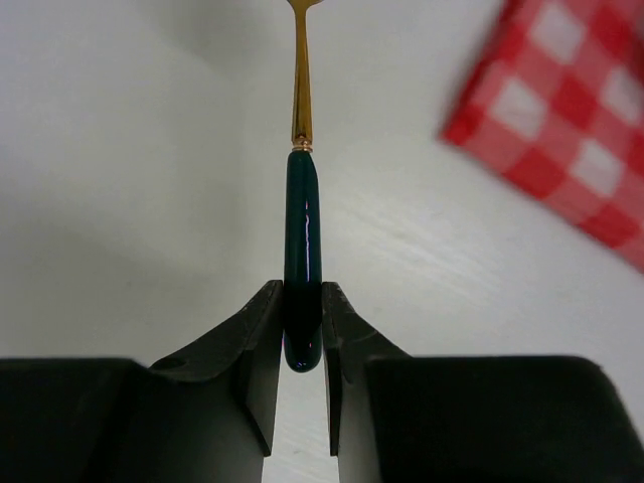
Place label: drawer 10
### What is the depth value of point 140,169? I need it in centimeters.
21.3 centimetres

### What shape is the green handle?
Long and slim with a rounded end

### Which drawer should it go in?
Drawer 10

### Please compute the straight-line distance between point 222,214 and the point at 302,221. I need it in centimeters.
9.8 centimetres

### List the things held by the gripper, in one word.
Utensil

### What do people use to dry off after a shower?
A towel

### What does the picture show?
A black gripper holds a utensil with a dark green handle and gold-coloured neck above a pale surface, with a blurry red and white checkered item at the upper right.

